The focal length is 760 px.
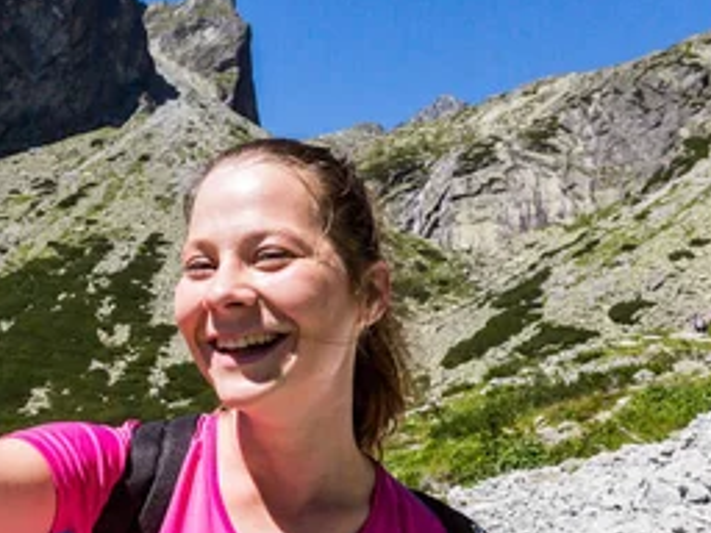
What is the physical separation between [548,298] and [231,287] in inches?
2089

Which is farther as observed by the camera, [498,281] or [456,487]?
[498,281]

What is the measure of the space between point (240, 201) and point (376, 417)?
45.4 inches

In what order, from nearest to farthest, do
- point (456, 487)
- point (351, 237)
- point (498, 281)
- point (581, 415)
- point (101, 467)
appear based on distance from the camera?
point (101, 467) < point (351, 237) < point (456, 487) < point (581, 415) < point (498, 281)

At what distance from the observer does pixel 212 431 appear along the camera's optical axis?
2261 mm

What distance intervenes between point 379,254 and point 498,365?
112 ft

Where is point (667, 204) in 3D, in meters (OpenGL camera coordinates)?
(25.32, 4.86, -66.63)

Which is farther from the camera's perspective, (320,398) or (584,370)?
(584,370)

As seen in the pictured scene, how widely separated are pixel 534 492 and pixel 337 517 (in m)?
8.36

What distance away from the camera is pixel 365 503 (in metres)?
2.34

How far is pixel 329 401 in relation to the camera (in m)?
2.25

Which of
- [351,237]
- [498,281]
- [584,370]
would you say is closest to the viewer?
[351,237]

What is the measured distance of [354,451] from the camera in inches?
96.9

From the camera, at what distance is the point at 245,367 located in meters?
1.97

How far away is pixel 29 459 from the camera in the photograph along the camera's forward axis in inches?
69.3

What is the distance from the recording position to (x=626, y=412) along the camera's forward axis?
13084 mm

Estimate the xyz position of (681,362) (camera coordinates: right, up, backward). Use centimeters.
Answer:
(789, -243, -1955)

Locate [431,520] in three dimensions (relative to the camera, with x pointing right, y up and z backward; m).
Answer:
(0.24, -0.82, -2.42)

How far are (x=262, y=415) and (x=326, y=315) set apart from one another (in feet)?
1.08

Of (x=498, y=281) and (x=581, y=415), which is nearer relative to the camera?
(x=581, y=415)

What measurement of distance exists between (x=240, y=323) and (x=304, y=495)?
2.04 ft

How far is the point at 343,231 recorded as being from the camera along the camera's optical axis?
2.30 metres

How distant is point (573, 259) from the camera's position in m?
62.7
